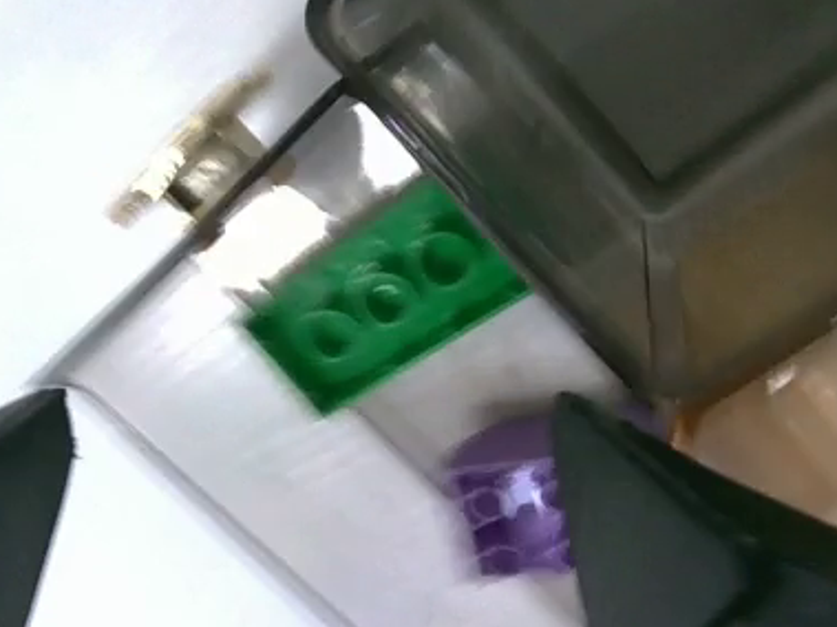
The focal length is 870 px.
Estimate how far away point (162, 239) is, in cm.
20.8
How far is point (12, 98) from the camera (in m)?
0.20
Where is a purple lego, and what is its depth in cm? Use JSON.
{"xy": [502, 475], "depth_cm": 19.2}
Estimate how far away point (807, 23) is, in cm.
15.8
